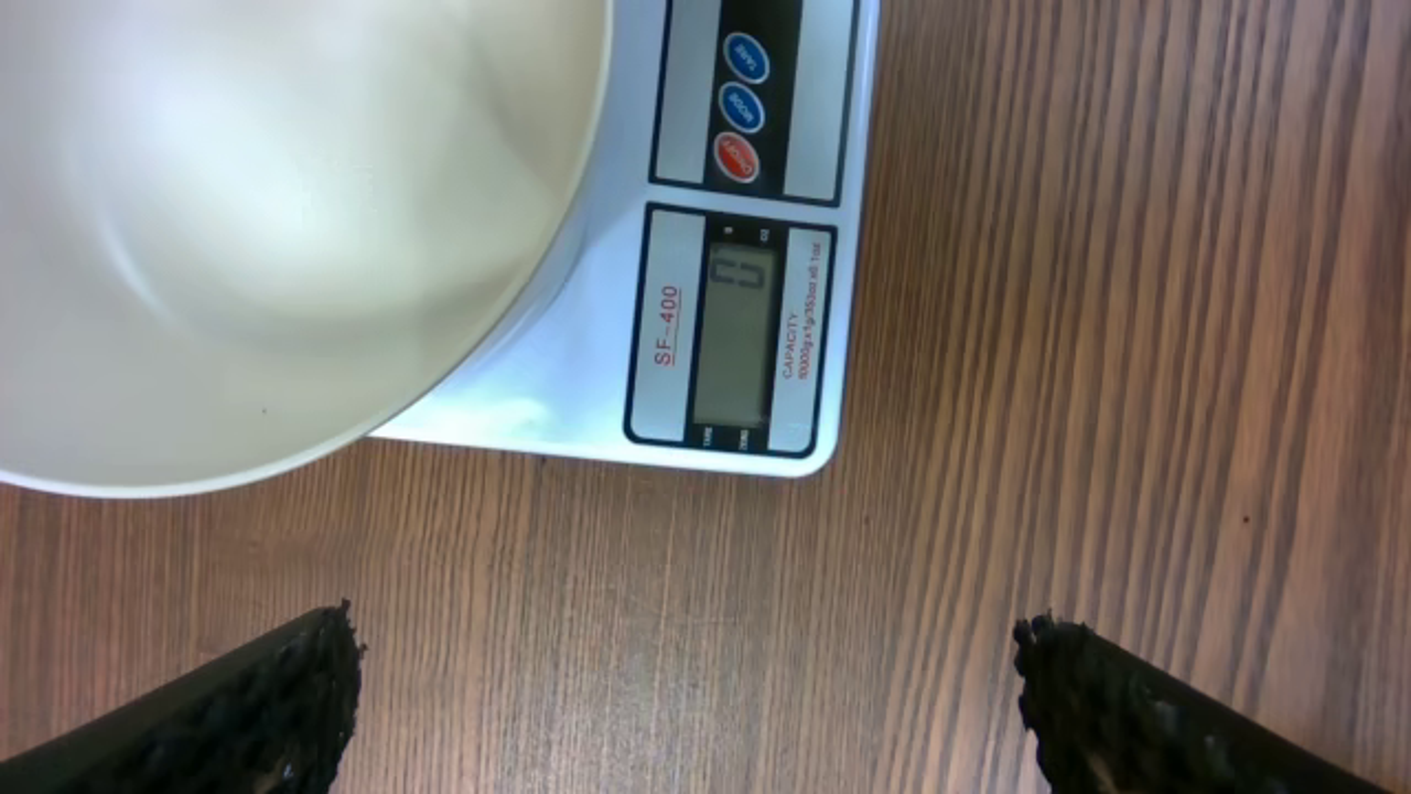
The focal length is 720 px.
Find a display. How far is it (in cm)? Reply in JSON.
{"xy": [733, 367], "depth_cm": 20.4}
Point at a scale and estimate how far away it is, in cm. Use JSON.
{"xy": [673, 365], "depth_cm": 20.2}
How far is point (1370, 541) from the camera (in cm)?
22.3
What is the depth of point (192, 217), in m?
0.181
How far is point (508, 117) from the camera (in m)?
0.180
